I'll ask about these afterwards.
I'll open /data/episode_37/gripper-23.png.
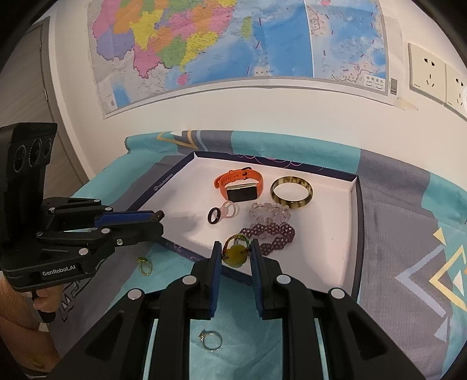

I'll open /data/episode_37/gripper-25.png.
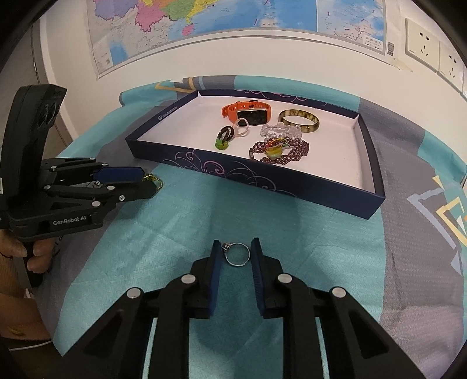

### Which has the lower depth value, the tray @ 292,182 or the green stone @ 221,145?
the tray

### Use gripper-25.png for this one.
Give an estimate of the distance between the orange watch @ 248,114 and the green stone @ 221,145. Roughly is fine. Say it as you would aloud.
seven centimetres

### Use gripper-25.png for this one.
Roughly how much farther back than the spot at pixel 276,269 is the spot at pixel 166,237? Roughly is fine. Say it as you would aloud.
five centimetres

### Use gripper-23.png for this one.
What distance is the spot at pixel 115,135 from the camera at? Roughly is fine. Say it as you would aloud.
sixty centimetres

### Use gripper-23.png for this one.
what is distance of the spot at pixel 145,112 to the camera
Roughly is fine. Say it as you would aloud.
forty-four centimetres

